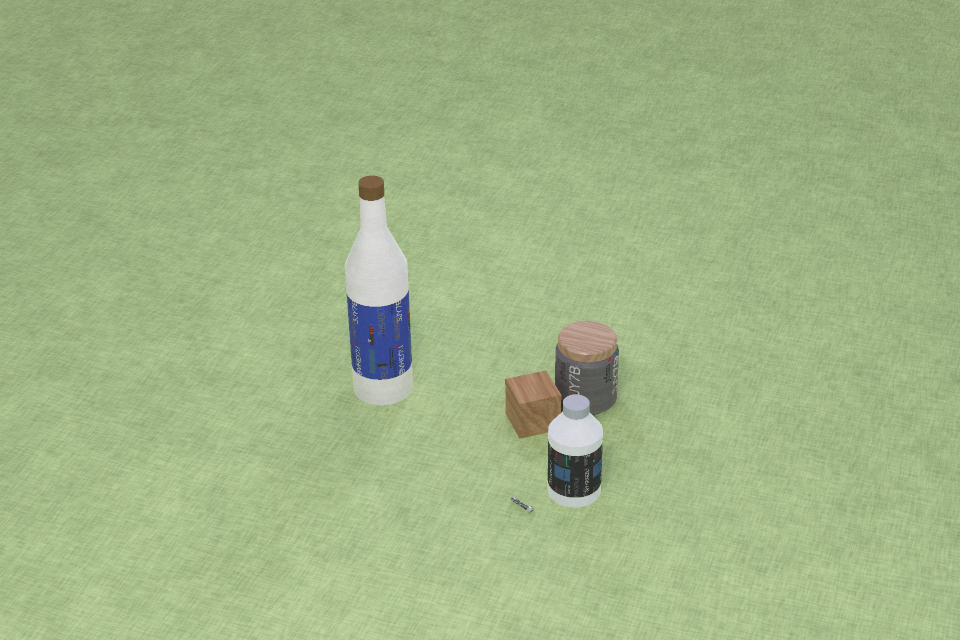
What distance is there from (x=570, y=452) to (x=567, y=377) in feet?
0.58

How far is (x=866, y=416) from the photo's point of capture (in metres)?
2.06

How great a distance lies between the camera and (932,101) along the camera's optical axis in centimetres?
274.7

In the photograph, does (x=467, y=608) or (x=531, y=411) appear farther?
(x=531, y=411)

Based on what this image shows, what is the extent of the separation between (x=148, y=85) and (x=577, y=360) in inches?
45.31

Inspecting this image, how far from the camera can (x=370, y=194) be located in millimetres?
1948

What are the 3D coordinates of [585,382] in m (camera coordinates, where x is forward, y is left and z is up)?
(2.036, -0.129, -0.076)

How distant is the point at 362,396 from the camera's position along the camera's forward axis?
2099mm

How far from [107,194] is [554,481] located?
97.1cm

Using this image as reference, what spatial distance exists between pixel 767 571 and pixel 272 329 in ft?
2.50

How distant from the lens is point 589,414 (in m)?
1.89

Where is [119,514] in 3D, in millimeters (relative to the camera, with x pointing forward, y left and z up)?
(1933, 418, -225)

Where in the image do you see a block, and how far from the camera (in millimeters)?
(531, 403), 2012 millimeters

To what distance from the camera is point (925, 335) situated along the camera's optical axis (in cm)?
220.3

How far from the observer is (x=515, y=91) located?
2.80 m

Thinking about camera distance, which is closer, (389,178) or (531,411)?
(531,411)

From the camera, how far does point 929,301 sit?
7.441ft

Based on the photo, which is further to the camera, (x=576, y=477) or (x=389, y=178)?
(x=389, y=178)
